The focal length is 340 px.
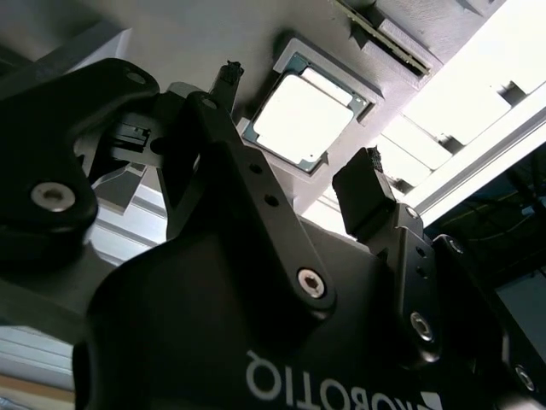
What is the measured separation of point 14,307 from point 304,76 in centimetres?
14.9

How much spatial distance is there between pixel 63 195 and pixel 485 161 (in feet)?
0.763

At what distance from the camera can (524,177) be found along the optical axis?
109.9 cm

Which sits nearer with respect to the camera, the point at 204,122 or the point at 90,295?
the point at 90,295

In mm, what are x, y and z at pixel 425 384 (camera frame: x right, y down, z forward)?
(36, 42, 78)

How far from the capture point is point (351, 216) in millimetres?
148

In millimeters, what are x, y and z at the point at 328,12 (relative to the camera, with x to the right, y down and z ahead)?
(27, -90, 158)

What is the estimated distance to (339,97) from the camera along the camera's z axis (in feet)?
0.571

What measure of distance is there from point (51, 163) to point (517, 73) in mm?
218

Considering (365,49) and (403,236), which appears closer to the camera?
(403,236)

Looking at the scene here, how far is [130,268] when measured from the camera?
6.5 centimetres

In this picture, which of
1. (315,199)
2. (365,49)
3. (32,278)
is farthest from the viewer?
(315,199)

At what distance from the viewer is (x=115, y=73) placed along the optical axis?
4.05 inches

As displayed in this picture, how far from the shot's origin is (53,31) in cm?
16.7

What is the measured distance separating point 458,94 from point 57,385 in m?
1.081

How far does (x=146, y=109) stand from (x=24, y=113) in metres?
0.039

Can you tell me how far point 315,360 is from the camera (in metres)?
0.067

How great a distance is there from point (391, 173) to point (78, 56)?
0.186 m

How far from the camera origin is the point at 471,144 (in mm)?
207

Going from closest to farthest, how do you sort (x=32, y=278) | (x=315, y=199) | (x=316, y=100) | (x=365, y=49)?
1. (x=32, y=278)
2. (x=365, y=49)
3. (x=316, y=100)
4. (x=315, y=199)

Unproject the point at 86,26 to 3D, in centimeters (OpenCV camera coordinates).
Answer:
(-9.1, -8.7, 16.5)

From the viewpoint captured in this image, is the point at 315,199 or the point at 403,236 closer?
the point at 403,236

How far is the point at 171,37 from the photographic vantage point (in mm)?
168
